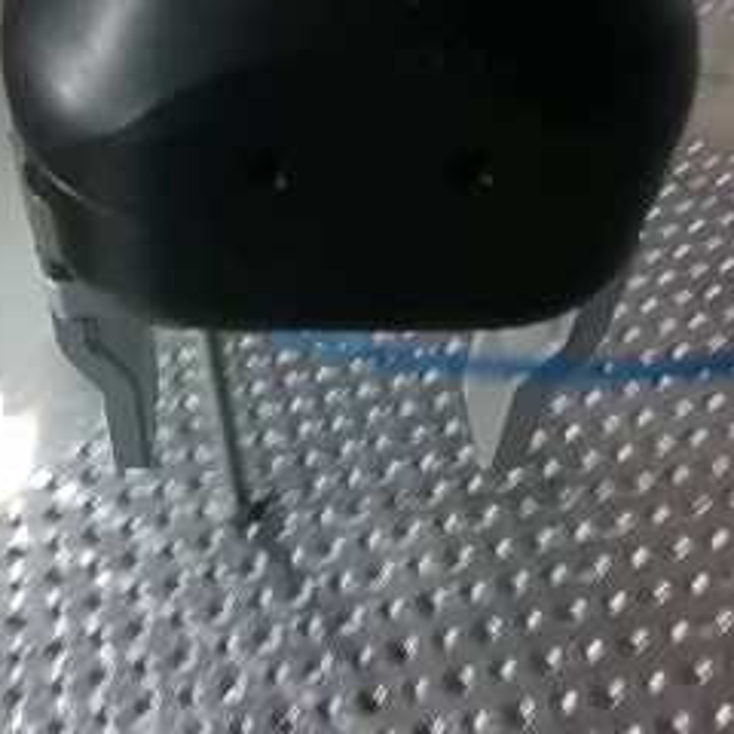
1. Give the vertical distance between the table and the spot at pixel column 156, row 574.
It's 0.0 cm up.
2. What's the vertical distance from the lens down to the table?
It's 28.6 cm up.
